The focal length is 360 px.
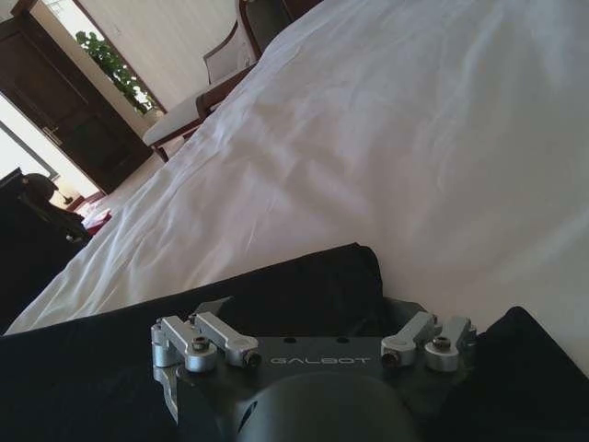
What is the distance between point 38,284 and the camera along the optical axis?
2.78 m

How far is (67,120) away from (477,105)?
4.90 m

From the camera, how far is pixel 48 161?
442.0 cm

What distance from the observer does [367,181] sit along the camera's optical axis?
270 millimetres

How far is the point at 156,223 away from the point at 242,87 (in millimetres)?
611

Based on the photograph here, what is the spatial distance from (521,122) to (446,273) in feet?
0.40

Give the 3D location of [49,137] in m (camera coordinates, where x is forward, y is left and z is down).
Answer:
(4.037, 2.720, -0.979)

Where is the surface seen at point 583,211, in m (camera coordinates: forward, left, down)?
(0.168, -0.138, -0.006)

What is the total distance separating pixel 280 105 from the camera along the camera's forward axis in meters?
0.55

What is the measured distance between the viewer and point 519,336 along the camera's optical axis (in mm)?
137

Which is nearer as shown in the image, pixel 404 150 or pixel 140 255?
pixel 404 150

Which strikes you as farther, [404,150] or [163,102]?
[163,102]

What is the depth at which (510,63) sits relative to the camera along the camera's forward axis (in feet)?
0.92

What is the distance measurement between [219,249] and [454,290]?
8.03 inches

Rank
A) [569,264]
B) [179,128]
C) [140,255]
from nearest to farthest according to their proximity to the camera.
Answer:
1. [569,264]
2. [140,255]
3. [179,128]

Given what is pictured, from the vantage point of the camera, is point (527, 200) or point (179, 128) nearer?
point (527, 200)

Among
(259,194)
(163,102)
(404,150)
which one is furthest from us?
(163,102)

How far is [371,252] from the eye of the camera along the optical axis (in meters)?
0.21

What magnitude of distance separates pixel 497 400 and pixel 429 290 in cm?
5.9

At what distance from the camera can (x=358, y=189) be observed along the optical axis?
0.885 ft

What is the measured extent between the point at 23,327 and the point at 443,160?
1.716 ft

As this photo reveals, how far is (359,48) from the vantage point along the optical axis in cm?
55.1

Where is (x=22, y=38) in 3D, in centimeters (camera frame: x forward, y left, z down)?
(392.8, 293.4, -204.4)
